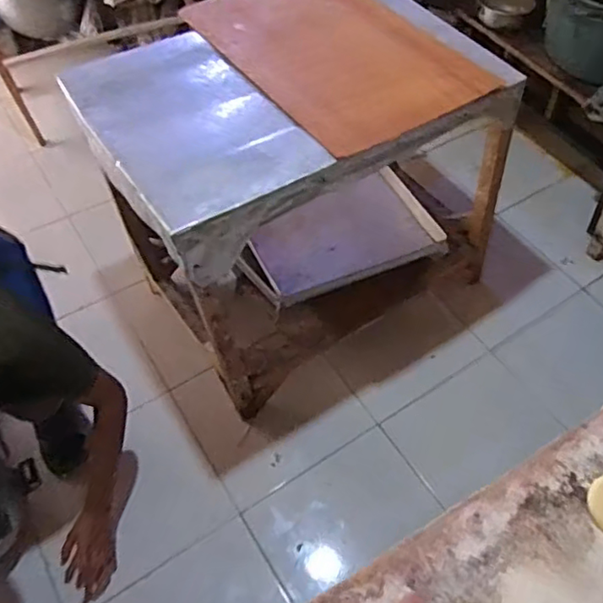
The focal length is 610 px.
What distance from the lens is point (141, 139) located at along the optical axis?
124.6 centimetres

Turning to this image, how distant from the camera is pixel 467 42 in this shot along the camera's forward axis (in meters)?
1.342

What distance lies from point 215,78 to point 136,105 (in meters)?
0.181

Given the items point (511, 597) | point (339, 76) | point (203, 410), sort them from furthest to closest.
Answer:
point (203, 410), point (339, 76), point (511, 597)

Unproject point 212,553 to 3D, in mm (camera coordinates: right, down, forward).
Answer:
(-194, 585, 1485)

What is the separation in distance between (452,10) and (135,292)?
1446 millimetres

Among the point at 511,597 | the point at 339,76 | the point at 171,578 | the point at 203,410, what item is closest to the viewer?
the point at 511,597

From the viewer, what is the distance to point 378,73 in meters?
1.305

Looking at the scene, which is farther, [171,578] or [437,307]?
[437,307]

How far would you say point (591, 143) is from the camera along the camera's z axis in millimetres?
1977

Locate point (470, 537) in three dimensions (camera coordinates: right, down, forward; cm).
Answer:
(14.5, 19.8, 50.4)

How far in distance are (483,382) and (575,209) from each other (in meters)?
0.829

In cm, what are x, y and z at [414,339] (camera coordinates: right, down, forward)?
(33.6, 10.9, 173.7)

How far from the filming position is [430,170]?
229.4 centimetres

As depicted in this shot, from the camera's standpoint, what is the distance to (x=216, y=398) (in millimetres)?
1653

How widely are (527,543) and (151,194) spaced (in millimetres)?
855

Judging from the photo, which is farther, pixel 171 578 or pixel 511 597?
pixel 171 578

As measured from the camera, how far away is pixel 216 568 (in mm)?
1471

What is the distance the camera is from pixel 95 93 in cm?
134.6

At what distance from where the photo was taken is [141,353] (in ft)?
5.745

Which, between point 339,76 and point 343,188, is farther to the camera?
point 343,188

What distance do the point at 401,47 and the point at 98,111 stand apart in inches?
26.19

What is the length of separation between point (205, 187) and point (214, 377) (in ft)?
2.223
